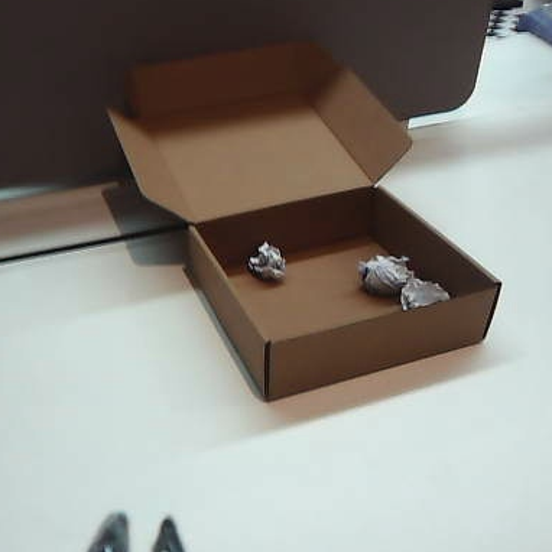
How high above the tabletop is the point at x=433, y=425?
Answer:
It's 0.0 cm up.
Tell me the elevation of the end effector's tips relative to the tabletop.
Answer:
I'd estimate 29.6 cm.
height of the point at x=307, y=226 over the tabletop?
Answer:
Its height is 3.0 cm.
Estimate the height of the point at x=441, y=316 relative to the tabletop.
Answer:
It's 4.3 cm up.
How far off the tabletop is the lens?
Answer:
It's 38.2 cm up.
